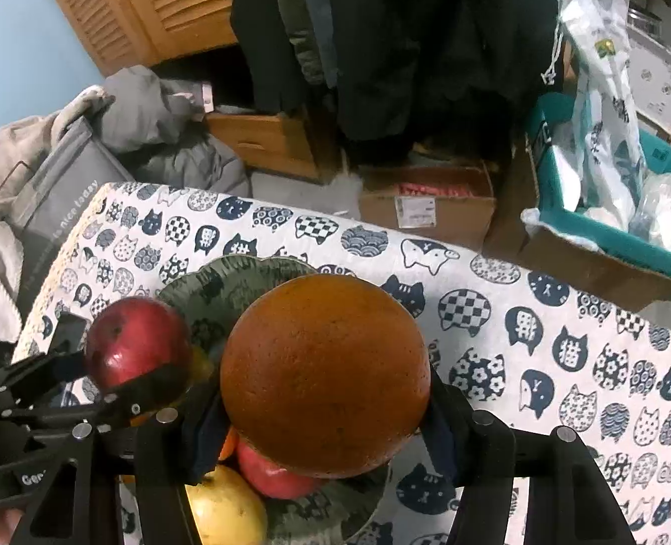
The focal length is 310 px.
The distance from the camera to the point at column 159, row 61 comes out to 22.1 inches.
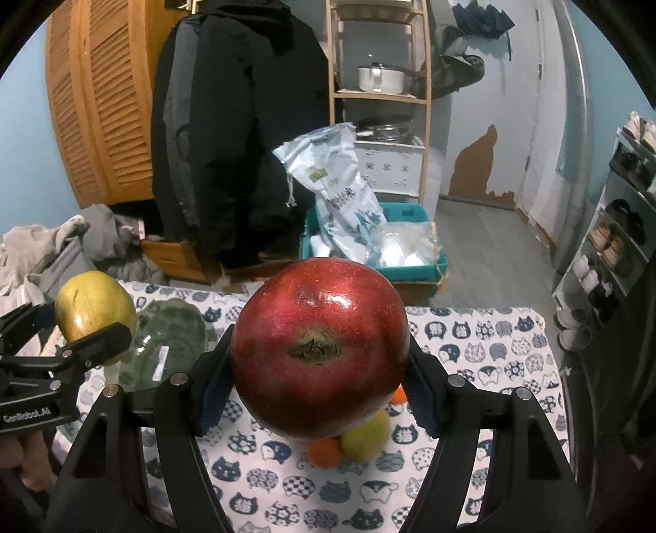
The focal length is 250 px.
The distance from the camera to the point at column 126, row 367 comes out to 14.3 inches.
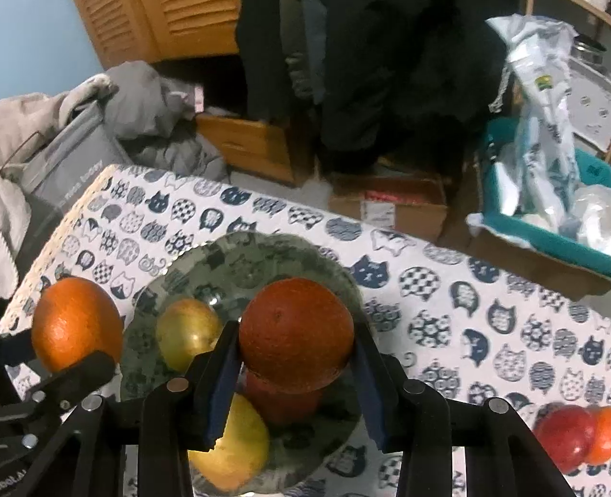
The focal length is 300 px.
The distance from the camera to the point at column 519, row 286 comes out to 9.9 inches.
